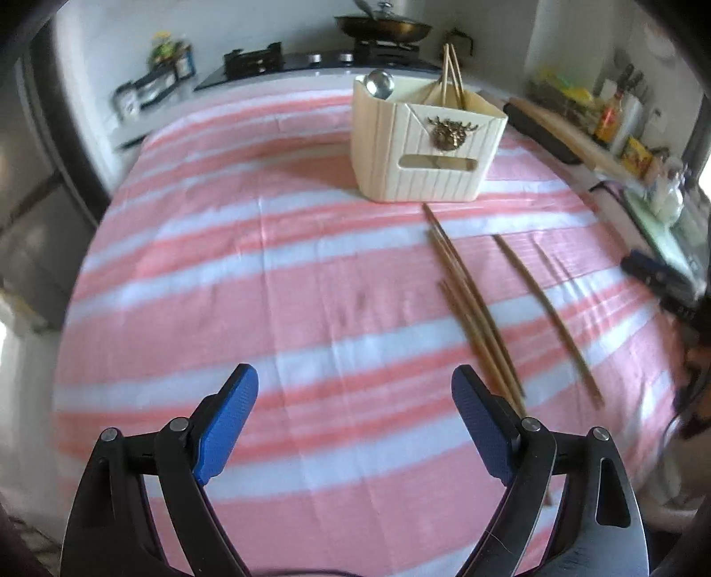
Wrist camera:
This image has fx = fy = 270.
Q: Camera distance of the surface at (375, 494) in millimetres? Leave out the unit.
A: 151
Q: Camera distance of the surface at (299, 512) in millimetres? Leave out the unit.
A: 140
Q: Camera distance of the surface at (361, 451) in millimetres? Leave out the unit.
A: 168
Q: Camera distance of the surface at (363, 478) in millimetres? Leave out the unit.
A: 158
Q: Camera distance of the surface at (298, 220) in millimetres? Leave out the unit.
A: 282
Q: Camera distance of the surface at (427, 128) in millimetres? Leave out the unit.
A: 225
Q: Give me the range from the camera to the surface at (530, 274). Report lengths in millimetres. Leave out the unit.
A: 256
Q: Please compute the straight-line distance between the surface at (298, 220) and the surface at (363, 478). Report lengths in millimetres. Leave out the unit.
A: 248
